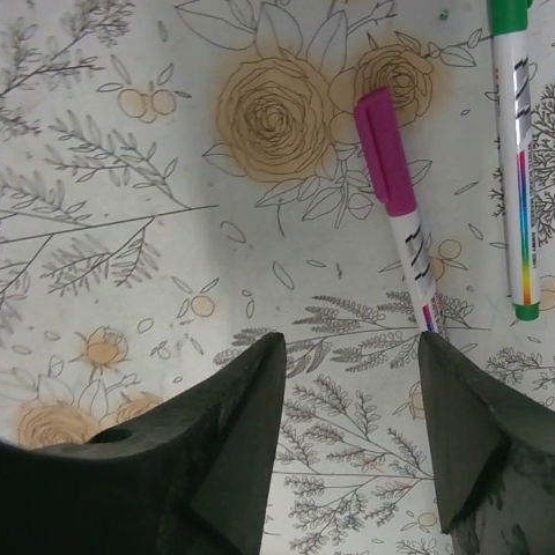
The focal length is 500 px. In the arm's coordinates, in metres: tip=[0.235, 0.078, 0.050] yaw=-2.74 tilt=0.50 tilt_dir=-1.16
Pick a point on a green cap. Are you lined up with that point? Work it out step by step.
Green cap: pixel (527, 311)
Going straight down, the gripper lands at: (353, 286)
Error right in the picture ≈ 0.064 m
Error up in the picture ≈ -0.007 m
Picture right, in the arm's axes = (cos(yaw), sin(yaw)) = (cos(-2.74), sin(-2.74)) = (-0.920, -0.391)
Picture up, in the arm's axes = (-sin(yaw), cos(yaw)) = (0.391, -0.920)
Move = error right · picture right + error up · picture up = 0.064 · (-0.920, -0.391) + (-0.007) · (0.391, -0.920) = (-0.062, -0.019) m
Target = tip + move = (0.235, 0.078) + (-0.062, -0.019) = (0.173, 0.059) m
Distance to move = √((-0.062)² + (-0.019)²) = 0.065 m
Lined up (within 0.02 m)? 0.065 ≥ 0.02, so no
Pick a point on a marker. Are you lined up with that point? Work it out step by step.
Marker: pixel (375, 115)
Going straight down, the gripper lands at: (353, 286)
Error right in the picture ≈ 0.007 m
Error up in the picture ≈ 0.063 m
Picture right, in the arm's axes = (cos(yaw), sin(yaw)) = (cos(-2.74), sin(-2.74)) = (-0.920, -0.391)
Picture up, in the arm's axes = (-sin(yaw), cos(yaw)) = (0.391, -0.920)
Move = error right · picture right + error up · picture up = 0.007 · (-0.920, -0.391) + 0.063 · (0.391, -0.920) = (0.018, -0.061) m
Target = tip + move = (0.235, 0.078) + (0.018, -0.061) = (0.253, 0.017) m
Distance to move = √(0.018² + (-0.061)²) = 0.064 m
Lined up (within 0.02 m)? 0.064 ≥ 0.02, so no
